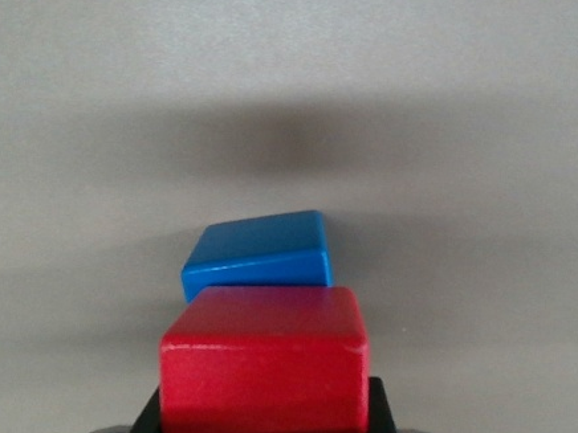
> Which lies at the greater depth: the spot at x=446, y=196 or the red block at pixel x=264, y=420?
the spot at x=446, y=196
> which of the spot at x=88, y=427 and the blue cube at pixel x=256, y=252 does the camera see from farther away
the spot at x=88, y=427
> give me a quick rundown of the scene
A red block is at the bottom of the frame, with dark gripper parts showing on both sides of it. A blue block sits just behind it, slightly rotated and partly hidden. The surface around them is plain grey with soft shadows and otherwise looks empty.
> depth of the spot at x=355, y=52
Measure in cm.
19.6 centimeters
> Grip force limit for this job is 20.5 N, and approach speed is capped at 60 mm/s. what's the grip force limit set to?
The grip force limit is 20.5 N.
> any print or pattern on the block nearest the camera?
No, it's a plain solid colour with no print or pattern visible.
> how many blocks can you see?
There are two blocks in view.
